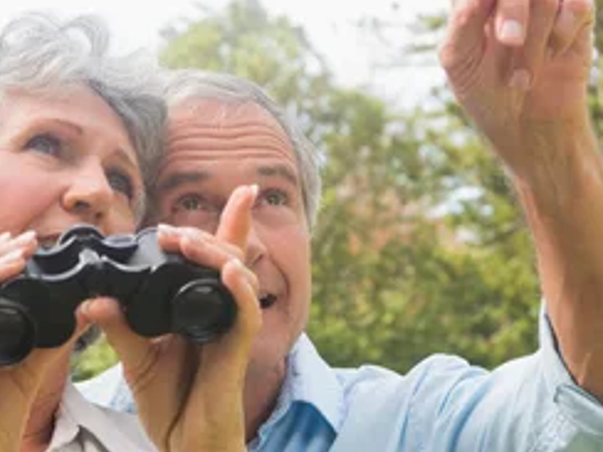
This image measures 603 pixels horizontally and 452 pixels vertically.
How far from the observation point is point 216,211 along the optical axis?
2.40 meters

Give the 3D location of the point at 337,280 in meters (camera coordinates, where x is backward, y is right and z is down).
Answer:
(-18.72, 0.43, 0.65)

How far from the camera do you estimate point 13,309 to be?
5.47 ft

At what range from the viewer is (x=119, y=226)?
2.10m

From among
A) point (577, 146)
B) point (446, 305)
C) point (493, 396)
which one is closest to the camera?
point (577, 146)

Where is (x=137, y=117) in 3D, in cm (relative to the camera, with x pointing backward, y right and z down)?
(-224, -24, -16)

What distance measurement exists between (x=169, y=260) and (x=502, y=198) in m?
18.0

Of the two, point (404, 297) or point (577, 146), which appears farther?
point (404, 297)

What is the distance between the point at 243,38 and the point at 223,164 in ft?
54.7

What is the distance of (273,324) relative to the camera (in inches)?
95.2

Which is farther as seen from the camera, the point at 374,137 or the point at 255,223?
the point at 374,137

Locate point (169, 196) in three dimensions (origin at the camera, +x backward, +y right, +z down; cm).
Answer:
(-240, -20, -5)

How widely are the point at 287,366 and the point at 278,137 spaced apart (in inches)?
14.7

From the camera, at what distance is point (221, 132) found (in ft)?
7.98

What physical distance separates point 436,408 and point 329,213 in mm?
16308

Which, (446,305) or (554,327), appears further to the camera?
(446,305)

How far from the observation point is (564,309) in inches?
82.9

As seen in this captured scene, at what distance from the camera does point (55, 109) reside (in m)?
2.11

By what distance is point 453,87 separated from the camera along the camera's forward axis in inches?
79.4

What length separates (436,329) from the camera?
18.4 metres

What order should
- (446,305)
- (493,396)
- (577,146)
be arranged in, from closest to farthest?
(577,146)
(493,396)
(446,305)

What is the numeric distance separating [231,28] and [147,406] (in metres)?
17.5

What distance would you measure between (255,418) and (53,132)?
63 cm
